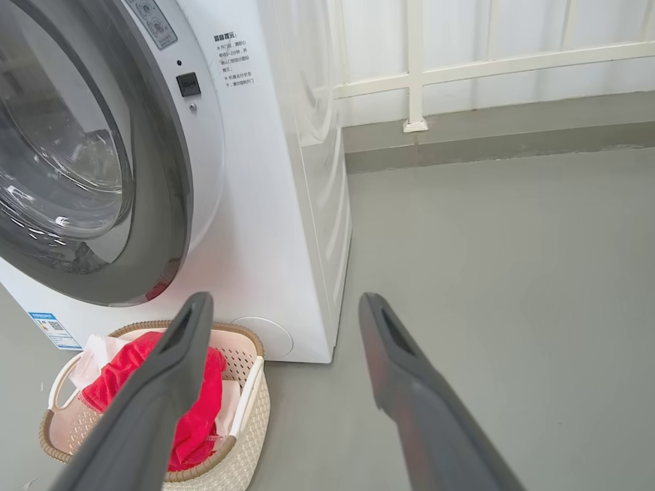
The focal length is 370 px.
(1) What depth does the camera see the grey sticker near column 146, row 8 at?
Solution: 35.9 cm
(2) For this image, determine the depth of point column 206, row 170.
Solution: 44.7 cm
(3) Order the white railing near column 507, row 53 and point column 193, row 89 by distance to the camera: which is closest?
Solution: Point column 193, row 89
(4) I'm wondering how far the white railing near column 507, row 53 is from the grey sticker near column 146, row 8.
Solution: 123.0 cm
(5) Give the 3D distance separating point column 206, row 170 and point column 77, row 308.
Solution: 41.7 cm
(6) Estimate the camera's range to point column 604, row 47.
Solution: 120.7 cm
